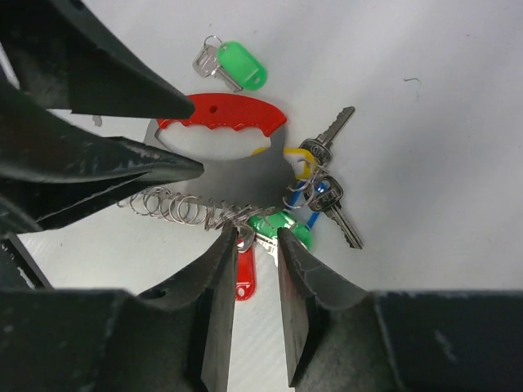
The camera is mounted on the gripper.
(1) Scanning upward from the bottom edge of the image, which of the green key tag at pixel (240,64) or the red-tagged key at pixel (246,278) do you hit first? Return JSON.
Solution: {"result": "the red-tagged key"}
(2) Treating the picture as a map oriented with south at the top, which is further south: the green key tag at pixel (240,64) or the red-tagged key at pixel (246,278)? Return JSON.
Solution: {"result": "the green key tag"}
